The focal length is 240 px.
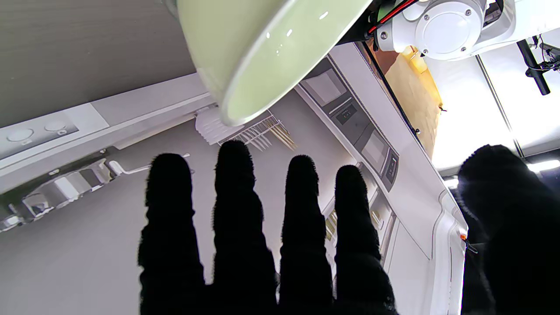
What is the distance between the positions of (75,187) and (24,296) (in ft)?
0.499

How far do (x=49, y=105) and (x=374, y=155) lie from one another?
0.980 metres

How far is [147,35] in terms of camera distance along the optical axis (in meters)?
0.354

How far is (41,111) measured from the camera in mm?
367

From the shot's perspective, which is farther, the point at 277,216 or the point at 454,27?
the point at 277,216

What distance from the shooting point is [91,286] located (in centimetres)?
34.2

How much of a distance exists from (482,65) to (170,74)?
4152 mm

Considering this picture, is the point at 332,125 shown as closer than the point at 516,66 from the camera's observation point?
Yes

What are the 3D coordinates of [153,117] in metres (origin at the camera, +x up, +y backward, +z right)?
(0.079, -0.490, -0.272)

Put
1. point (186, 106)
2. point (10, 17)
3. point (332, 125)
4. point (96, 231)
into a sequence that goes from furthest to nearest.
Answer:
point (332, 125), point (186, 106), point (96, 231), point (10, 17)

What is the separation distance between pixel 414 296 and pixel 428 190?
1.881 feet

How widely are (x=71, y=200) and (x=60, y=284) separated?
0.120 m

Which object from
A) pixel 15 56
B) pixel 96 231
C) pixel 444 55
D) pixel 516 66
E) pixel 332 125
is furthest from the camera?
pixel 516 66

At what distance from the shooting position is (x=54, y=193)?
1.185 feet

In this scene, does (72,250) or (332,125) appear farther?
(332,125)

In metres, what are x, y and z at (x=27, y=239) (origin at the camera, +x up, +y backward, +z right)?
(-0.117, -0.328, -0.362)

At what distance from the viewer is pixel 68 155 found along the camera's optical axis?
0.389 m

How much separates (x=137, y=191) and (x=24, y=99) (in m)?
0.198

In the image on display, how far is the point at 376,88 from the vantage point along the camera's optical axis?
1.358 meters

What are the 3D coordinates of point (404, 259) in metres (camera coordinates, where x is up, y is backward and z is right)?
(-0.368, -0.841, 0.420)

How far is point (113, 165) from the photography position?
419mm

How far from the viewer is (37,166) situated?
36.4 cm

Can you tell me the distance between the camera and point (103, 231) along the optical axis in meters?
0.375
